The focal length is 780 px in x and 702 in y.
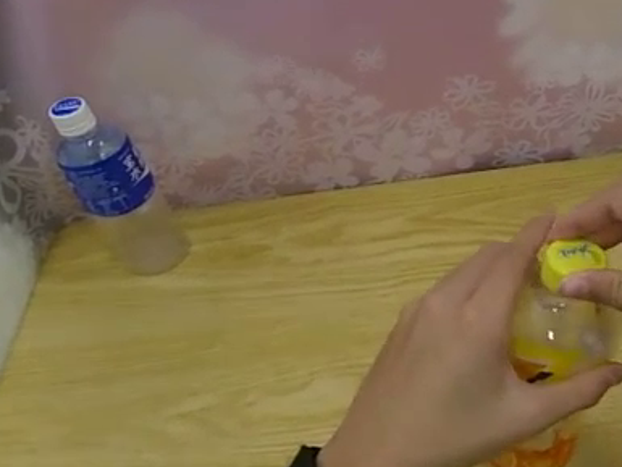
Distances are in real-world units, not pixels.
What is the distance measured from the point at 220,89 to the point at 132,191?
124 mm

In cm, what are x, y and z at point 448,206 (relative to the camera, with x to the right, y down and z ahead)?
(13.3, -3.0, 74.8)

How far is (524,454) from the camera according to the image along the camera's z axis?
488mm

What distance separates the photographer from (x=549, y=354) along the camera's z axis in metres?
0.400

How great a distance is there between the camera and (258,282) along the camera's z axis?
0.745m

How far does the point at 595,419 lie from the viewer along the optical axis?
0.584 meters

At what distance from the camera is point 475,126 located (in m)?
0.731

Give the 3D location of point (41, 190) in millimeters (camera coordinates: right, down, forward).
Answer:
(-265, -50, 798)

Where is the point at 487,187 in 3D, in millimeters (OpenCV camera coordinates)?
(173, -50, 750)

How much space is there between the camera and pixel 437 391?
0.378 m

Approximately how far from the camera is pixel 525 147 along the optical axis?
2.492 ft

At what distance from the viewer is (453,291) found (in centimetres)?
39.2

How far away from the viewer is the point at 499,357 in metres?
0.379

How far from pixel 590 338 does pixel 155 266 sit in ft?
1.595
